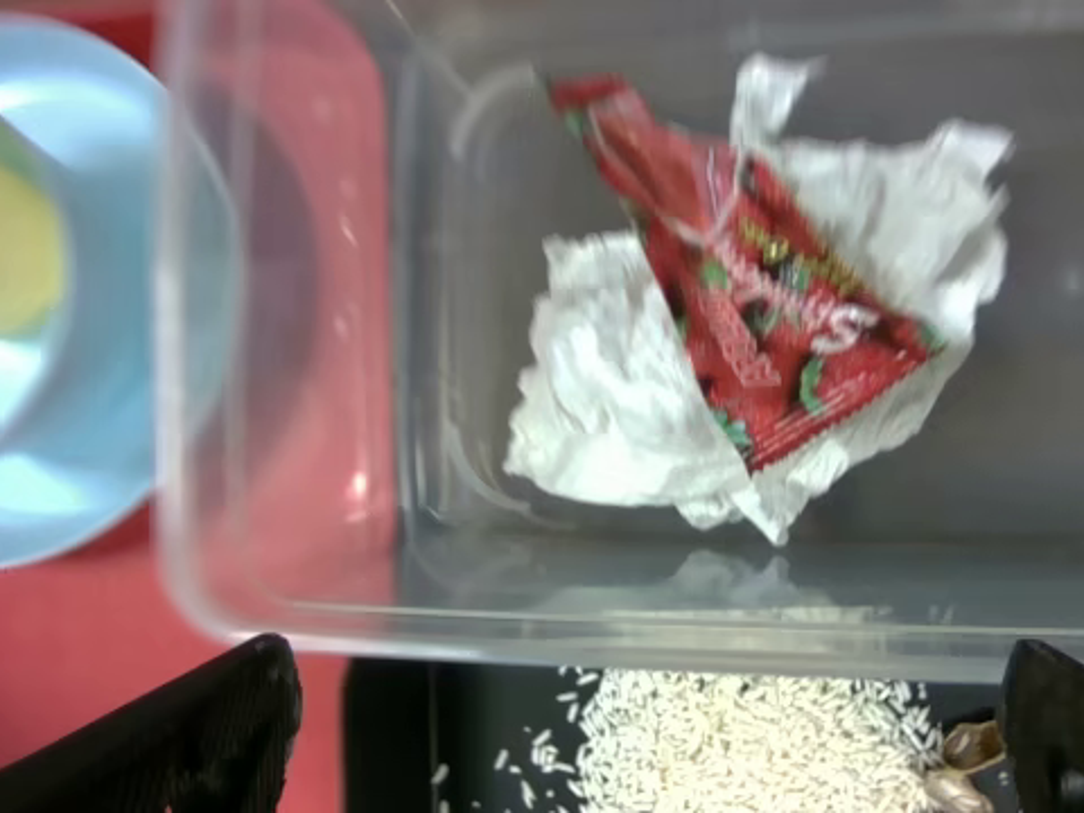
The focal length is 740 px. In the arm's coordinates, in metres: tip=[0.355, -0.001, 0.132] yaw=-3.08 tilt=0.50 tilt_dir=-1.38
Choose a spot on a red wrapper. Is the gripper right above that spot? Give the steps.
Red wrapper: pixel (798, 346)
Where the gripper would land: (679, 553)
Gap right in the image ≈ 0.030 m
Gap up in the image ≈ 0.054 m
Image right, in the arm's axes = (cos(yaw), sin(yaw)) = (cos(-3.08), sin(-3.08)) = (-0.998, -0.062)
Image up, in the arm's axes = (-sin(yaw), cos(yaw)) = (0.062, -0.998)
Move = gap right × image right + gap up × image up = 0.030 × (-0.998, -0.062) + 0.054 × (0.062, -0.998) = (-0.027, -0.056) m
Goal = tip + move = (0.355, -0.001) + (-0.027, -0.056) = (0.328, -0.057) m
Distance to move = √((-0.027)² + (-0.056)²) = 0.062 m
Lined up (within 0.02 m)? 0.062 ≥ 0.02, so no
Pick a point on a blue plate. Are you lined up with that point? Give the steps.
Blue plate: pixel (25, 500)
Where the gripper would land: (679, 553)
Gap right in the image ≈ -0.227 m
Gap up in the image ≈ 0.013 m
Image right, in the arm's axes = (cos(yaw), sin(yaw)) = (cos(-3.08), sin(-3.08)) = (-0.998, -0.062)
Image up, in the arm's axes = (-sin(yaw), cos(yaw)) = (0.062, -0.998)
Move = gap right × image right + gap up × image up = -0.227 × (-0.998, -0.062) + 0.013 × (0.062, -0.998) = (0.227, 0.001) m
Goal = tip + move = (0.355, -0.001) + (0.227, 0.001) = (0.582, 0.000) m
Distance to move = √(0.227² + 0.001²) = 0.227 m
Lined up (within 0.02 m)? 0.227 ≥ 0.02, so no
